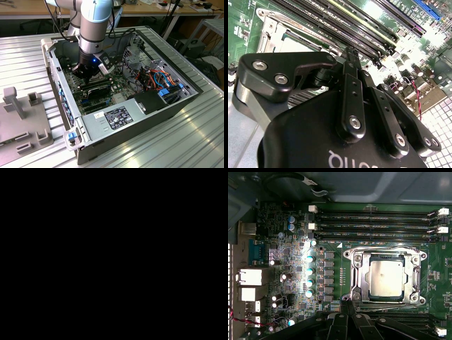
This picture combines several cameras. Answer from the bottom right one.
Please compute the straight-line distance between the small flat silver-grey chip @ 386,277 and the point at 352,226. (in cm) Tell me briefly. ~7.4 cm
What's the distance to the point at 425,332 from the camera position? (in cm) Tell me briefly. Depth: 16.7 cm.
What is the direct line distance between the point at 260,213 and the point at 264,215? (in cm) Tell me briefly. ~0.6 cm
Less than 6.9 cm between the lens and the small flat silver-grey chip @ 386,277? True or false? false
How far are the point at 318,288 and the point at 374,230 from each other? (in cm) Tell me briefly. It's about 9.9 cm.
